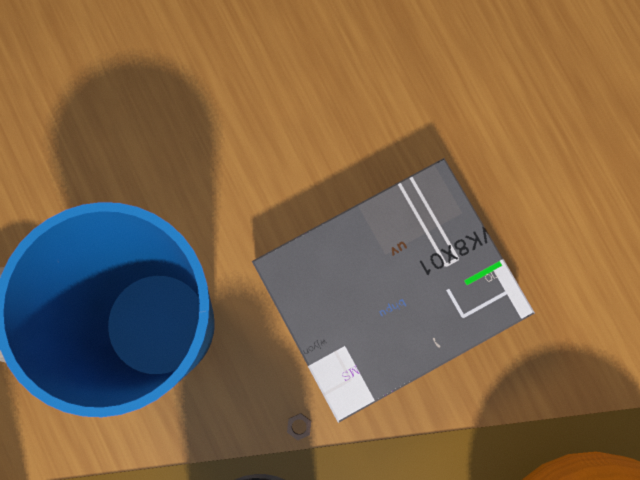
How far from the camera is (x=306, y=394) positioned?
363 mm

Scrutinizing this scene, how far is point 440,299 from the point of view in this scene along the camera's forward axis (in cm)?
34.1

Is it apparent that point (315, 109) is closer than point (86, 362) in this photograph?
No

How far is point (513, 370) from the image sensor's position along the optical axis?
0.364 metres

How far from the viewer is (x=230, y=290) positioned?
1.213 feet

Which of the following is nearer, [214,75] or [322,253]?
[322,253]

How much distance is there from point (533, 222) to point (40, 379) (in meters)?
0.216

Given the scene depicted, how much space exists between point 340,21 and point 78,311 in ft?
0.570

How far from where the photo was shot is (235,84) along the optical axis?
1.260 feet

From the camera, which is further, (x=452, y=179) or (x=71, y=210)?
(x=452, y=179)

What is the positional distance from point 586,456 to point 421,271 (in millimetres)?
93

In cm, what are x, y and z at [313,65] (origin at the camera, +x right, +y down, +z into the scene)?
(-0.3, -7.9, 38.5)

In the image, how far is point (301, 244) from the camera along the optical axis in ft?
1.129

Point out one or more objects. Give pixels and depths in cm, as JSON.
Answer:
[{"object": "nut", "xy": [292, 432], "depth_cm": 35.5}, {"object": "cup", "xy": [103, 310], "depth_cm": 35.6}]

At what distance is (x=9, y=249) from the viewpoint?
1.222ft

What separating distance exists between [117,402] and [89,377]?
40 mm

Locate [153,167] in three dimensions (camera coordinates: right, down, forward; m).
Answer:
(-0.074, -0.032, 0.378)

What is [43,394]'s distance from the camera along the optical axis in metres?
0.267
